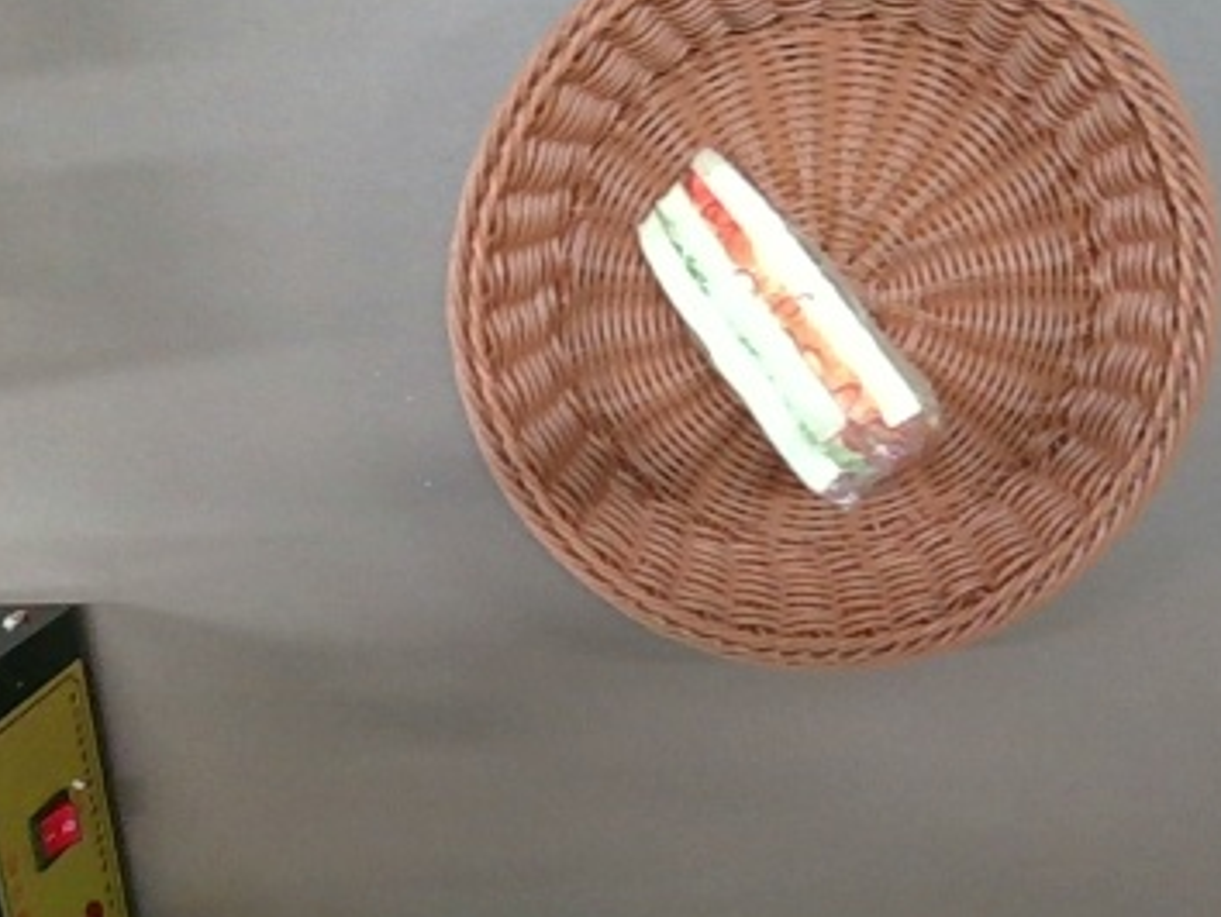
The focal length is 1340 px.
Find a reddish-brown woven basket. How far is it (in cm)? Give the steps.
Location: (912, 74)
Edge pixels: (450, 280), (1215, 280)
Span in pixels = 1215 - 450 = 765 px
Physical span: about 29.0 cm
Depth = focal length * physical span / span in pixels = 1340 * 29.0 / 765 = 50.8 cm
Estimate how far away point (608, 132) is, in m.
0.535
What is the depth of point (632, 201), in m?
0.549
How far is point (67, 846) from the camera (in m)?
0.592
